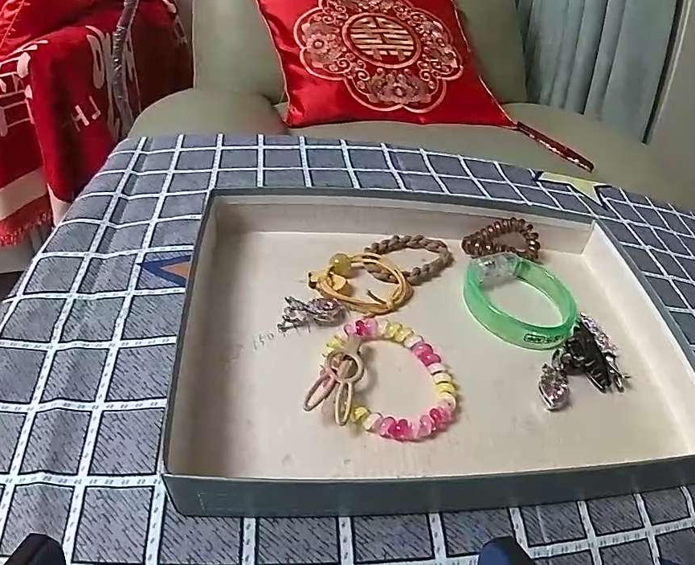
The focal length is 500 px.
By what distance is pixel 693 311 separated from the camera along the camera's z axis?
0.36 metres

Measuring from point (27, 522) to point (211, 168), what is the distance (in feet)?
1.11

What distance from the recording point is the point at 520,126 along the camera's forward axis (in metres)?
0.87

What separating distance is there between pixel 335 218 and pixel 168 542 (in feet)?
0.78

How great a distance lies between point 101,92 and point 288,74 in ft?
1.10

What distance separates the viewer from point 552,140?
0.81m

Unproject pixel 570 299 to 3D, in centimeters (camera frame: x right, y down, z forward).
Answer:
(14.5, 0.4, 30.1)

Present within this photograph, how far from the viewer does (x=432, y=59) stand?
878 millimetres

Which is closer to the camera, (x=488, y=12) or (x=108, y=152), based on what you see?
(x=108, y=152)

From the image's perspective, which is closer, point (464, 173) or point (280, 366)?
point (280, 366)

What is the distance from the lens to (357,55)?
0.84 metres

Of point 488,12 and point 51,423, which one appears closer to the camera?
point 51,423

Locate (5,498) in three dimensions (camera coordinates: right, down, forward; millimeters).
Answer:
(-157, 93, 171)

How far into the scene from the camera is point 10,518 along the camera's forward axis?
0.16 meters

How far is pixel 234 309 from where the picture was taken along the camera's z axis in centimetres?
27.5

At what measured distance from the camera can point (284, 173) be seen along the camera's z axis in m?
0.43

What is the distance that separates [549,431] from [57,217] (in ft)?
2.77

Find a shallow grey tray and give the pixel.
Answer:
[427,494]
